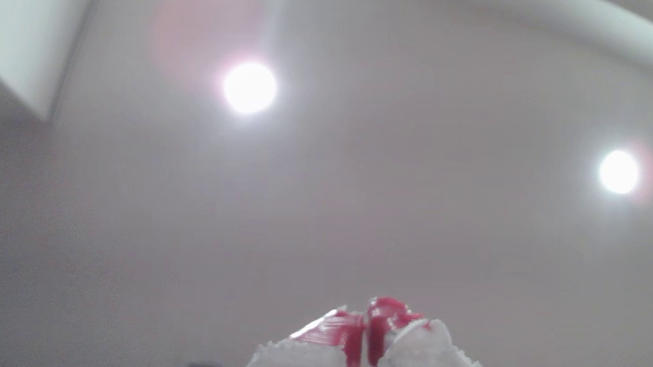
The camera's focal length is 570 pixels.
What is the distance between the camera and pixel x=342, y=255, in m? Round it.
0.89 meters
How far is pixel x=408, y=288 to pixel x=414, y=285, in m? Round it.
0.01 meters
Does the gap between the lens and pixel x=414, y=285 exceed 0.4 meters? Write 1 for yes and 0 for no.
1
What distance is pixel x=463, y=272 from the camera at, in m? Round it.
0.91 meters
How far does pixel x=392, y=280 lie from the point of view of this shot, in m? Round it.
0.89 meters
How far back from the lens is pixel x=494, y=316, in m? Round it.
0.90 meters
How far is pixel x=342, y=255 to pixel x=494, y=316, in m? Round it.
0.28 meters
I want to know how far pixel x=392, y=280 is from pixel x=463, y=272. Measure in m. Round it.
0.12 meters
